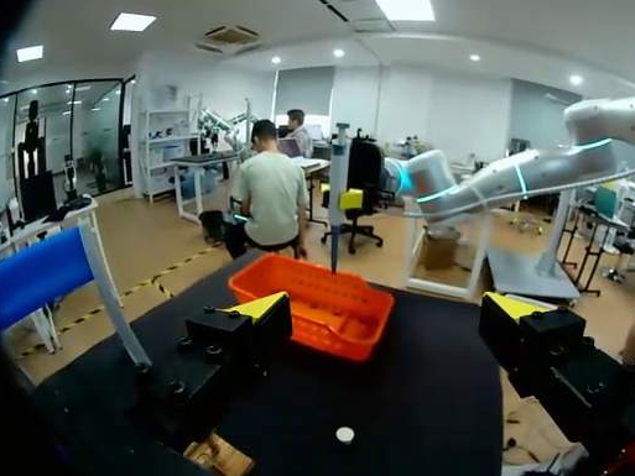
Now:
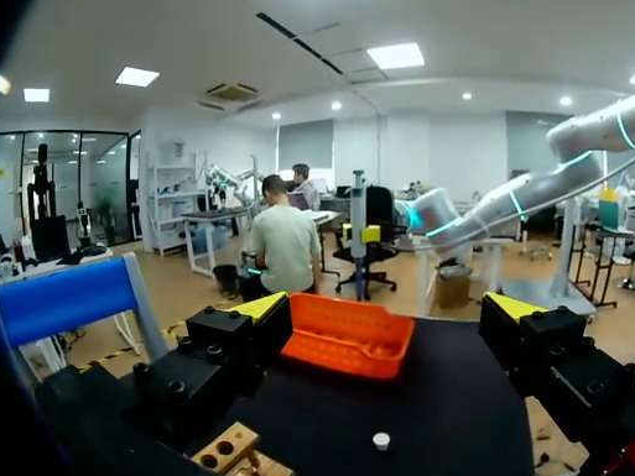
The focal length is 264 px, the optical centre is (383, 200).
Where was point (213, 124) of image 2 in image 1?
[210, 66]
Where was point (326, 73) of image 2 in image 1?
[330, 19]
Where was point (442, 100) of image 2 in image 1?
[449, 58]
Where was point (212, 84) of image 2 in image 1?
[211, 27]
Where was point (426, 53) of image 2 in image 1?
[437, 10]
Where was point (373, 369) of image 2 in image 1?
[343, 348]
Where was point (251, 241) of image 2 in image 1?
[237, 189]
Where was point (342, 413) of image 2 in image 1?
[306, 397]
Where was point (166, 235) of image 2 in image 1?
[156, 180]
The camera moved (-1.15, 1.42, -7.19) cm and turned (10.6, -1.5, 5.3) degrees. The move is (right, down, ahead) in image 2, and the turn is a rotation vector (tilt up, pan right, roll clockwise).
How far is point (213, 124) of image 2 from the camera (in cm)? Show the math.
Match in image 1: (210, 66)
Lens distortion: too large to triangulate
Depth ≈ 441.1 cm
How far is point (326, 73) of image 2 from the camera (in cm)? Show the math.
Match in image 1: (330, 19)
Lens distortion: too large to triangulate
Depth ≈ 331.6 cm
